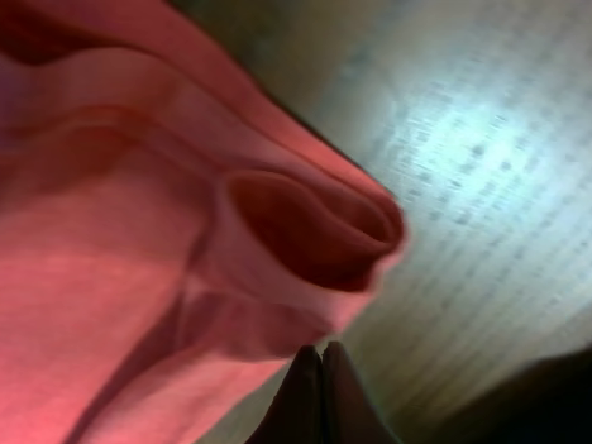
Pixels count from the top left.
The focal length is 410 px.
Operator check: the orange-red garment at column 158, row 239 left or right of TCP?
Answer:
left
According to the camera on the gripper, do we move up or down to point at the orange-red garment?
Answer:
up
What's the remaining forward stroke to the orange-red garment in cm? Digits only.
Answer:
1.7
